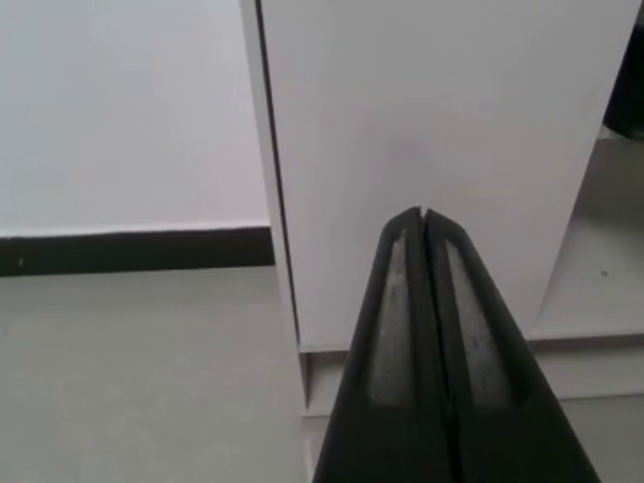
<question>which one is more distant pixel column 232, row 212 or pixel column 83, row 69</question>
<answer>pixel column 232, row 212</answer>
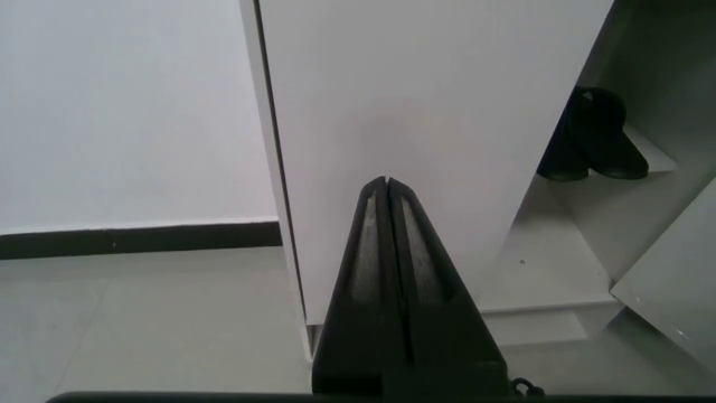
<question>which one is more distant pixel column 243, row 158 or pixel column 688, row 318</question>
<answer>pixel column 243, row 158</answer>
